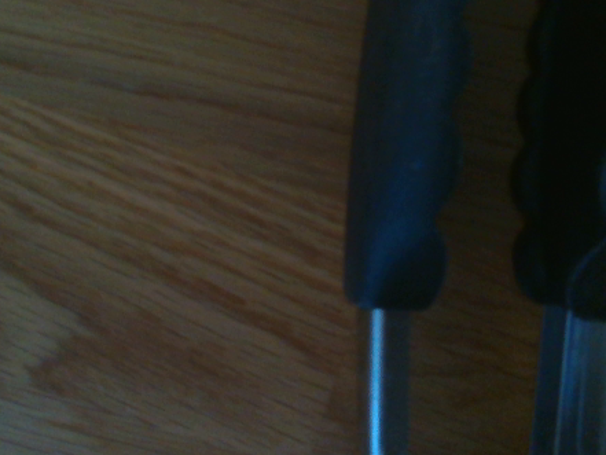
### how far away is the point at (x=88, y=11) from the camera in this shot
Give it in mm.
Close to 155 millimetres.

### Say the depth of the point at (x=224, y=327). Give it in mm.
The depth is 158 millimetres.

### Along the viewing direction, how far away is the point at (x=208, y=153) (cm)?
About 15.7 centimetres from the camera.

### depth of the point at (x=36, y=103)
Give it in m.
About 0.155 metres from the camera.

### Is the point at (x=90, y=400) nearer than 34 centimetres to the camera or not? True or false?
True.

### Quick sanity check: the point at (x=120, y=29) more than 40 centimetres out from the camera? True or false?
False.

